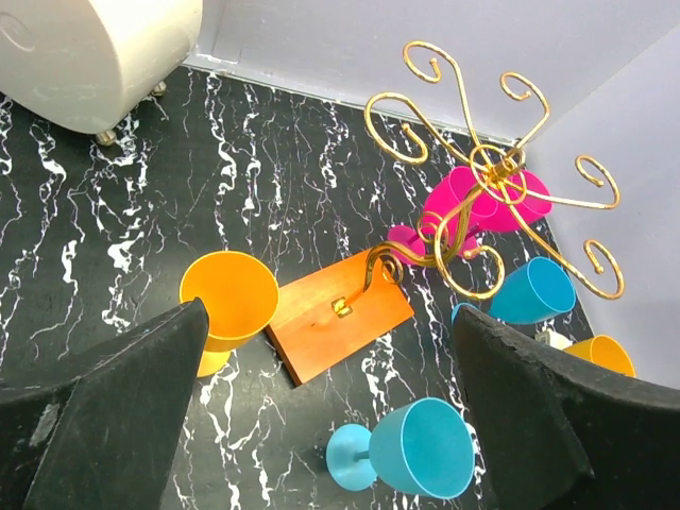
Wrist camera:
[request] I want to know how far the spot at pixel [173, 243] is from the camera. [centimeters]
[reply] Roughly 52.6 cm.
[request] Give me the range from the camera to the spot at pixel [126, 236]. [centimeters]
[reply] Looks like 50.5 cm.
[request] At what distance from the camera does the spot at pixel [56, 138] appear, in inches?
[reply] 20.5 in or so.
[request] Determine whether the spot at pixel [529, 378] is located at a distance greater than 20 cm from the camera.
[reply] No.
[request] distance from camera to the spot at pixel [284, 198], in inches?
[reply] 25.0 in, roughly.
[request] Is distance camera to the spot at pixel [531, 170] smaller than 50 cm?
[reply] No.
